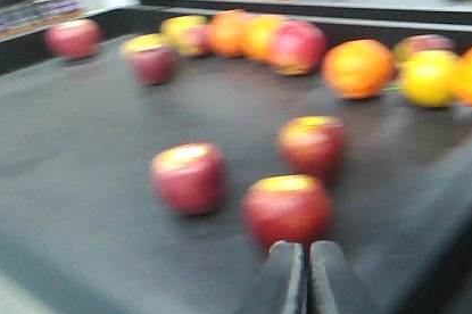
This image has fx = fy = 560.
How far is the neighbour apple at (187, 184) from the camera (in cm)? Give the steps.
Real span ≈ 8.1 cm
Edges: (185, 144), (190, 215)
Span in pixels = √((190 − 185)² + (215 − 144)²) = 71 px
Distance = focal length × real span / span in pixels = 560 × 8.1 / 71 = 63.9 cm
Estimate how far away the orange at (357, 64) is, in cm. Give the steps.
Real span ≈ 8.8 cm
Edges: (354, 41), (362, 96)
Span in pixels = √((362 − 354)² + (96 − 41)²) = 56 px
Distance = focal length × real span / span in pixels = 560 × 8.8 / 56 = 88.0 cm
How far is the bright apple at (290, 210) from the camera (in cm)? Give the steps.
Real span ≈ 8.2 cm
Edges: (245, 213), (331, 208)
Span in pixels = √((331 − 245)² + (213 − 208)²) = 86 px
Distance = focal length × real span / span in pixels = 560 × 8.2 / 86 = 53.4 cm
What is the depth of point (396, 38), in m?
1.02
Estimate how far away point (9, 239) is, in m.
0.55
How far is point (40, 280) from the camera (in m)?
0.54
